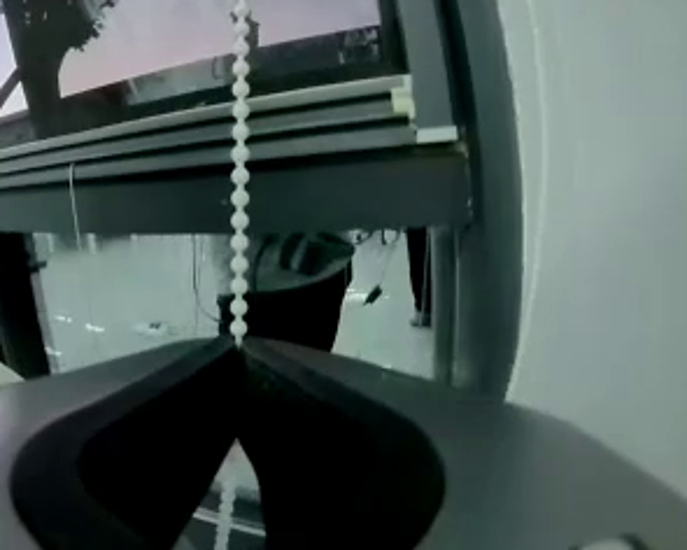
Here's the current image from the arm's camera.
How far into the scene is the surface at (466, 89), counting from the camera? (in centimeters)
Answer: About 24.8 centimeters.
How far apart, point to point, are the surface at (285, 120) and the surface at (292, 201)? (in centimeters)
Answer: About 7.6 centimeters.
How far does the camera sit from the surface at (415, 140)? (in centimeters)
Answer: About 27.9 centimeters.
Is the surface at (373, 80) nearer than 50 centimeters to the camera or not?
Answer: Yes.
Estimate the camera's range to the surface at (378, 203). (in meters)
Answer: About 0.315 meters.
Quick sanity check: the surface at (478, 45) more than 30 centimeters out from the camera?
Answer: No.
